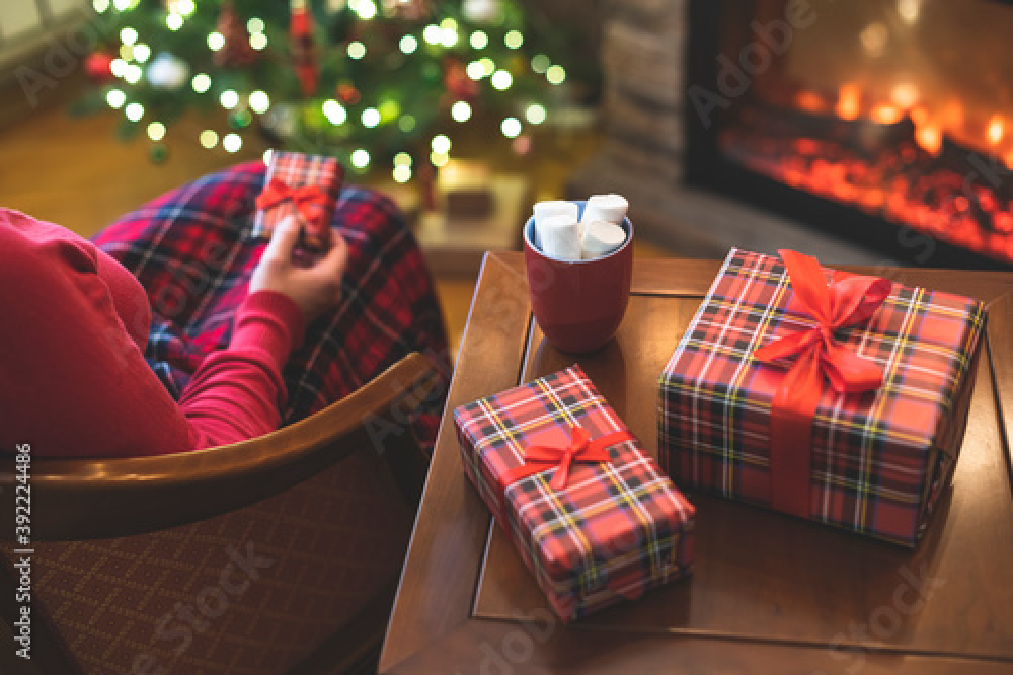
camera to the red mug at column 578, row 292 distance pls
44.5 inches.
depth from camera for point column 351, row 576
48.6 inches.
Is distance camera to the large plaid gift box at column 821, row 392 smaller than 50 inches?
Yes.
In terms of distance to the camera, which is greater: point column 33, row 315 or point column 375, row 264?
Point column 375, row 264.
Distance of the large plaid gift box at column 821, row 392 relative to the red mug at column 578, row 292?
7.7 inches.
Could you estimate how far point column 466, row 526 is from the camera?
41.9 inches.
